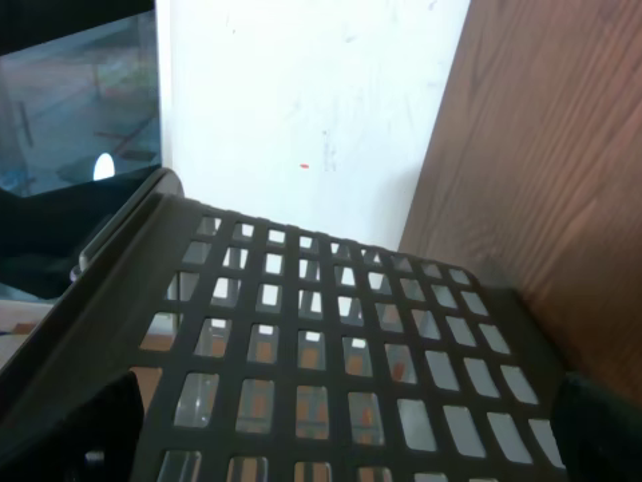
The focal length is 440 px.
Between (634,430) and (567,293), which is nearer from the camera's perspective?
(634,430)

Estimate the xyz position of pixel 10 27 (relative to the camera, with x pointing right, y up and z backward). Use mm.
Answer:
(-448, 308, -647)

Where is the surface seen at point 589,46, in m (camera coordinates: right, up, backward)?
(0.156, 0.113, -0.242)

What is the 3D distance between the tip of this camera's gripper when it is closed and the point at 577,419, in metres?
0.048

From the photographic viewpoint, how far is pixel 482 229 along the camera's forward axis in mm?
384

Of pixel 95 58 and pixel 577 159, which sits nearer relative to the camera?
pixel 577 159

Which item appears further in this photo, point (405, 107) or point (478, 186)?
point (405, 107)

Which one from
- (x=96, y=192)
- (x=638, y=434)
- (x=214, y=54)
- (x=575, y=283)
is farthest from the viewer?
(x=96, y=192)

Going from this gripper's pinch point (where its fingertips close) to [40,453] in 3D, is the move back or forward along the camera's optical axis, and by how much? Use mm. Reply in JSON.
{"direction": "back", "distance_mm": 27}

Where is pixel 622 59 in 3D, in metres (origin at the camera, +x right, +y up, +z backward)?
(0.155, 0.093, -0.213)

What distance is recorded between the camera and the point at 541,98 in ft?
0.964

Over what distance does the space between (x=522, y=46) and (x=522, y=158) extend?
9.1cm

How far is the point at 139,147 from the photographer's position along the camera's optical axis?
2.416 feet

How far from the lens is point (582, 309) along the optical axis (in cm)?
23.2

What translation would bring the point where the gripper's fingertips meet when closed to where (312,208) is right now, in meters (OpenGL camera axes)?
(-0.016, 0.082, -0.543)

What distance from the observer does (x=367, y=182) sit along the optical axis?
615 millimetres

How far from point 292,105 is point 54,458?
54.8cm

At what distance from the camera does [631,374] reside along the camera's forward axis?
0.193m

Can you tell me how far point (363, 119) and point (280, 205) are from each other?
17.0 centimetres

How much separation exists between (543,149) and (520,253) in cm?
7.5

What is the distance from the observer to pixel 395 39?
52.8 cm

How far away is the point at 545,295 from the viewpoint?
0.272 meters

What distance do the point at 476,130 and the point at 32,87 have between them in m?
0.690

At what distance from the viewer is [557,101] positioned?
0.274 m

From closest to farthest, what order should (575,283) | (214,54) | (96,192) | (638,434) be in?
(638,434), (575,283), (214,54), (96,192)

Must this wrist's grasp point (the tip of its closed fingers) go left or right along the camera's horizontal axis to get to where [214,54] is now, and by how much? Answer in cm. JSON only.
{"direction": "left", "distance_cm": 13.7}

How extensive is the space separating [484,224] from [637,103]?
18.5 cm
